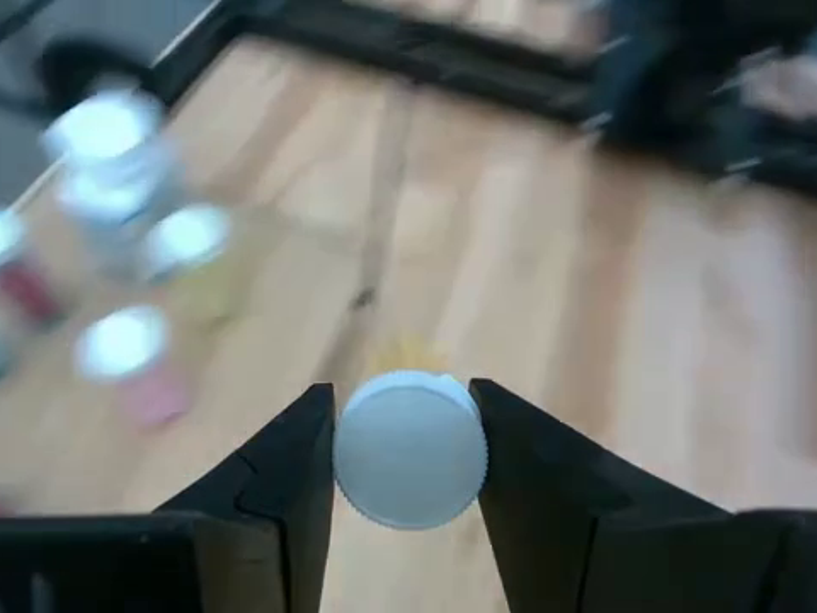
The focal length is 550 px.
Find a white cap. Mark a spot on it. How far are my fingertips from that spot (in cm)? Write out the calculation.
Where the fingertips would meet: pixel (398, 408), depth ~ 11.0 cm
White cap: pixel (412, 450), depth ~ 9.0 cm
Forward = object depth - fingertip depth = 9.0 - 11.0 = -2.0 cm
Right of the fingertips ~ 0.0 cm
Down from the fingertips ~ 0.3 cm
Straight-line distance = sqrt(forward**2 + right**2 + down**2) = sqrt((-2.0)**2 + 0.0**2 + 0.3**2) = 2.0 cm
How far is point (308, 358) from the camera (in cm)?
27.3
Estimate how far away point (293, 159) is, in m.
0.406
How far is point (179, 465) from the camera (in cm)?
24.2
